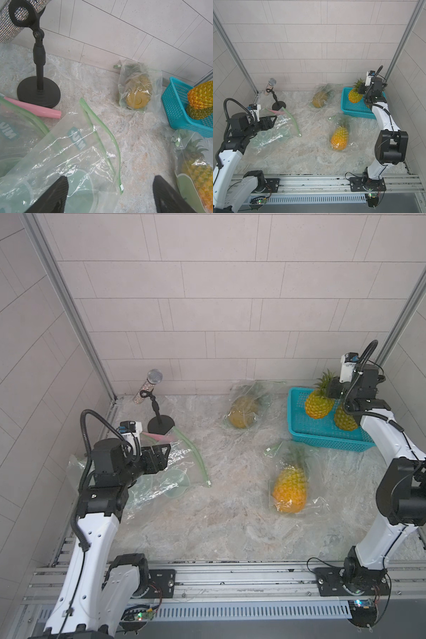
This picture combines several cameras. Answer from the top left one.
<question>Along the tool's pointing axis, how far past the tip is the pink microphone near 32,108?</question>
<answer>I'd say 0.209 m.</answer>
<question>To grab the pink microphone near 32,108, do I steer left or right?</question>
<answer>Should be left.</answer>
